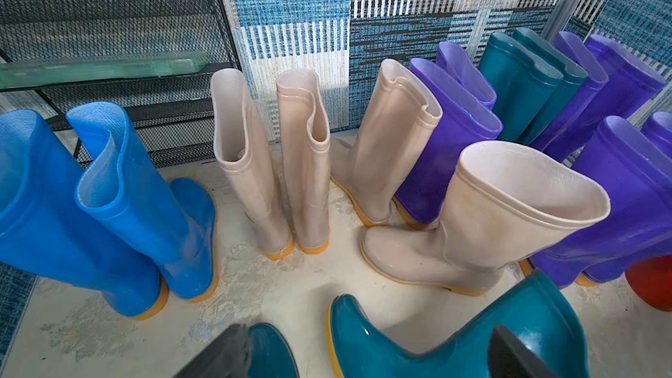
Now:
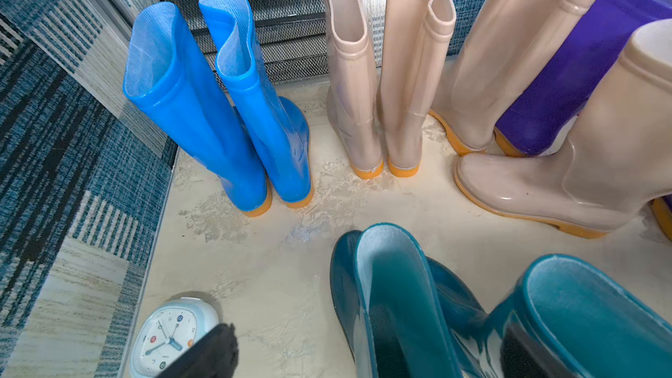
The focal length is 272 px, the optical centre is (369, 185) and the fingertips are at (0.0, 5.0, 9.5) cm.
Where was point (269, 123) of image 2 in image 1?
[148, 237]
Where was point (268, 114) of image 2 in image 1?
[145, 230]
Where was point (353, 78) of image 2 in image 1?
[241, 187]
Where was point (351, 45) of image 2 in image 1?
[234, 164]
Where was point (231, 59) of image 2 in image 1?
[96, 185]
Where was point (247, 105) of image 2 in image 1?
[116, 229]
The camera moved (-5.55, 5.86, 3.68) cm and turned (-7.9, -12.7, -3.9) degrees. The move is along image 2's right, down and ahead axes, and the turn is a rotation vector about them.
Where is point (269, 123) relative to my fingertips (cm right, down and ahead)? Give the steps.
Same point in image 1: (148, 237)
Lens distortion: small, but non-square pixels can throw off triangulation
Estimated depth ≈ 29.0 cm
Right of the camera ≈ -10.7 cm
Down from the camera ≈ -6.2 cm
Offset = (right, down, depth) - fingertips = (-10.7, -6.2, 29.0) - (0.0, 5.0, 9.5) = (-10.7, -11.2, 19.5) cm
Would the fingertips close on that exact spot? no
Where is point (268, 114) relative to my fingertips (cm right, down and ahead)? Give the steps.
Same point in image 1: (145, 230)
Lens distortion: small, but non-square pixels can throw off triangulation
Estimated depth ≈ 28.1 cm
Right of the camera ≈ -10.5 cm
Down from the camera ≈ -6.9 cm
Offset = (right, down, depth) - fingertips = (-10.5, -6.9, 28.1) - (0.0, 5.0, 9.5) = (-10.5, -11.9, 18.6) cm
Would the fingertips close on that exact spot? no
